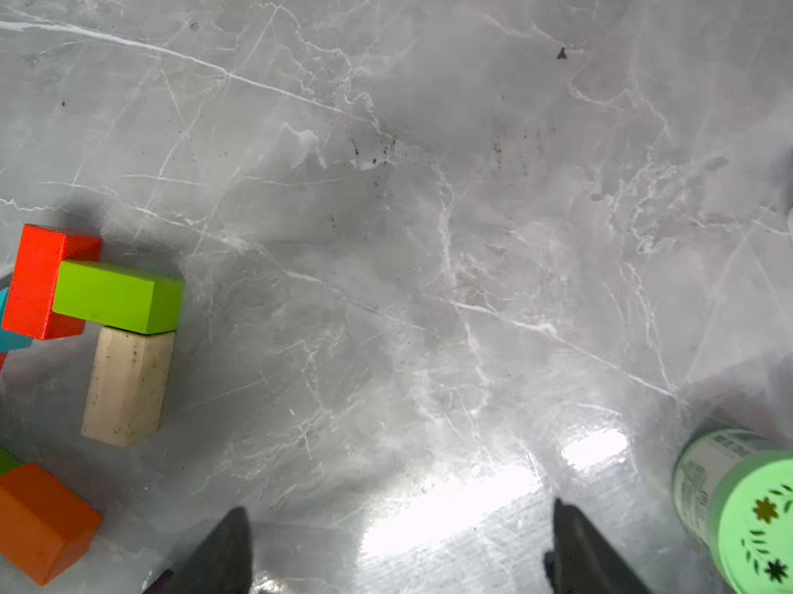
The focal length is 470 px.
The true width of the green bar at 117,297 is 33 millimeters.
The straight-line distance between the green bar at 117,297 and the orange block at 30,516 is 135 millimeters.
